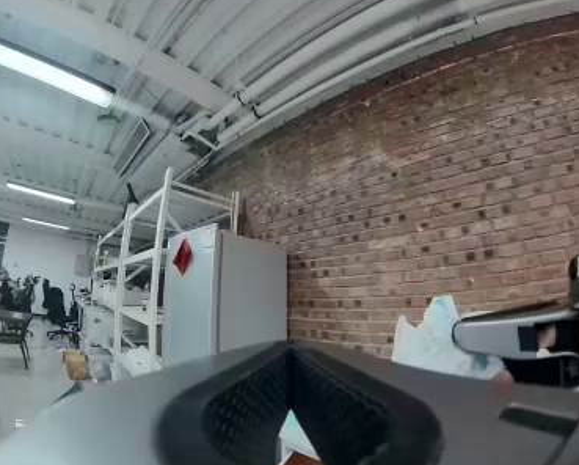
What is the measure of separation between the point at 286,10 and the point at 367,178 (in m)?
1.241

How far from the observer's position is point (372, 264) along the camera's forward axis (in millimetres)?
1175

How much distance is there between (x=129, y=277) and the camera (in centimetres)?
191.1

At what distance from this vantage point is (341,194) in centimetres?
137.8

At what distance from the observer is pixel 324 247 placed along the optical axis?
1.382m

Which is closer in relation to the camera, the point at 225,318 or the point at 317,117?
the point at 225,318

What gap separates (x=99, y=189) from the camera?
128.54 inches

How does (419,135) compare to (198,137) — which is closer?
(419,135)

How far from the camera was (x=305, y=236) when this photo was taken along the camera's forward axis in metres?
1.486

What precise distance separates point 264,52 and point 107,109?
135.7 cm

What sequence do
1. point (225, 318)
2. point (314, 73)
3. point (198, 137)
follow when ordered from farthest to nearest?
point (198, 137), point (314, 73), point (225, 318)

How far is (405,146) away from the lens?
1.173 m

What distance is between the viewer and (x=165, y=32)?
4.123ft

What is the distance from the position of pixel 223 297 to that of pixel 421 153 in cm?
122.1

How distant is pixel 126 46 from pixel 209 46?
1.994ft

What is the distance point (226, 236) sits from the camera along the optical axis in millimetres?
1110

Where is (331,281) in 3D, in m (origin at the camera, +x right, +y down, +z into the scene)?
(0.238, 0.279, 1.303)

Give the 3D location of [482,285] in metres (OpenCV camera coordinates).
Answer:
(0.822, 0.228, 0.837)

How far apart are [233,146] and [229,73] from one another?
0.716 metres

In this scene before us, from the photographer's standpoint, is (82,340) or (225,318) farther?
(82,340)

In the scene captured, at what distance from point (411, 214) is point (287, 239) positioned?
2.588 feet

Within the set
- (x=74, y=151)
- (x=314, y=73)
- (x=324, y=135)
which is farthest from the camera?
(x=74, y=151)

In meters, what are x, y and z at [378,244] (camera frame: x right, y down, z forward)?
(0.461, 0.062, 1.176)
